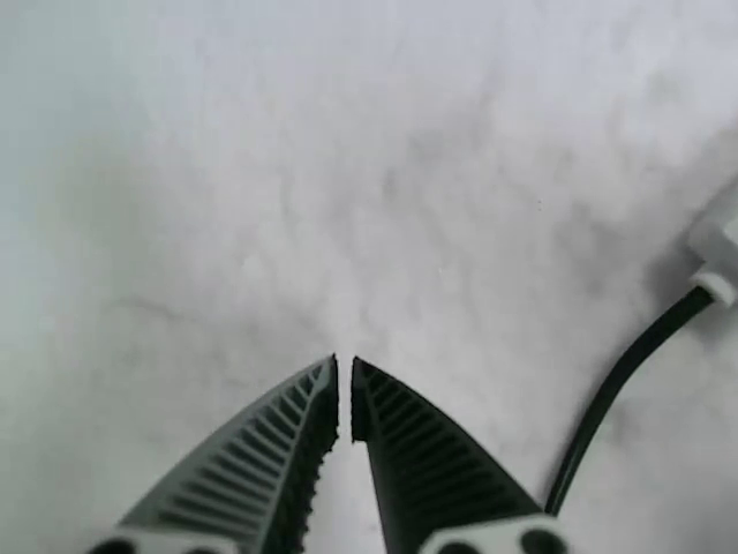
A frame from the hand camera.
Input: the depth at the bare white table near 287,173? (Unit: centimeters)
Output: ~17.1 centimeters
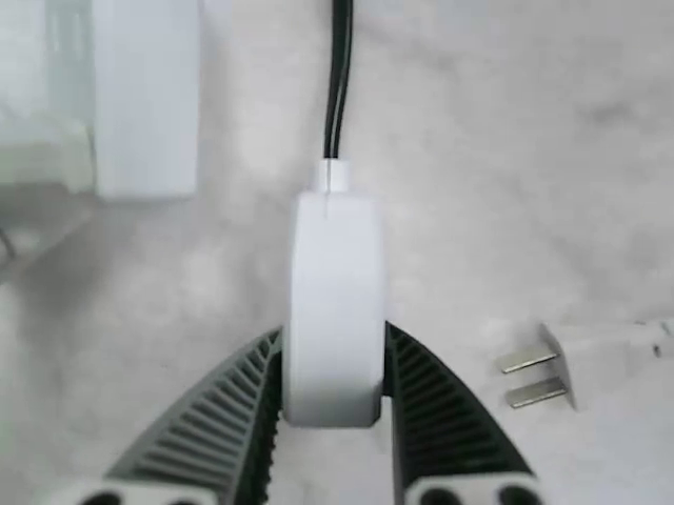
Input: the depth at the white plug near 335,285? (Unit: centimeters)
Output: ~10.2 centimeters
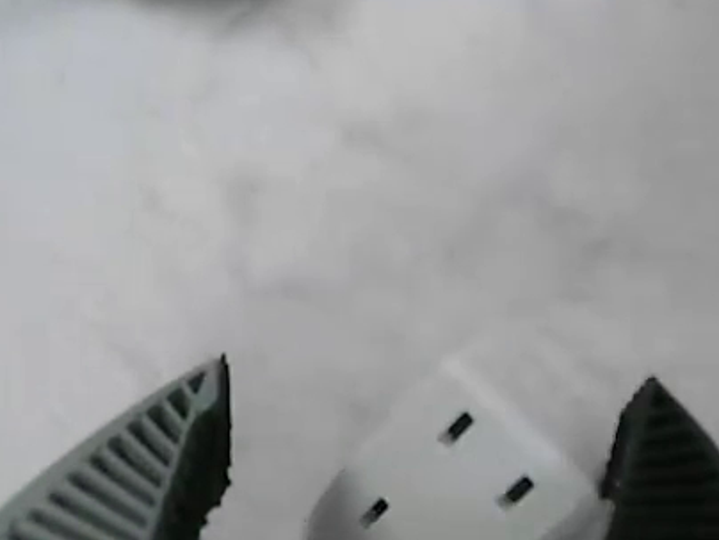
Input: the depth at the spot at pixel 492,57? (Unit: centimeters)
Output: ~13.1 centimeters
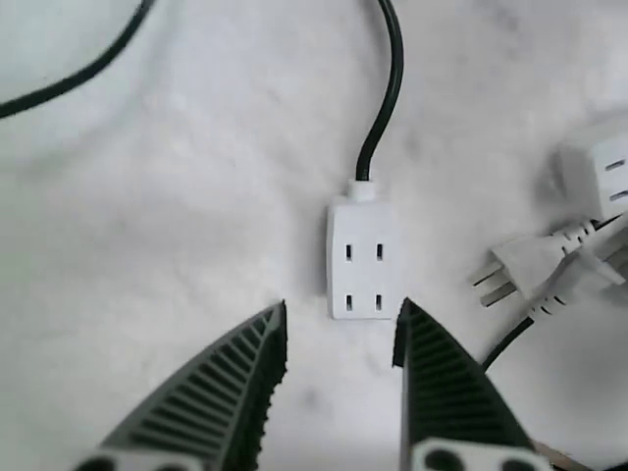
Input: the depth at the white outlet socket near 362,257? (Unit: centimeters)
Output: ~17.2 centimeters
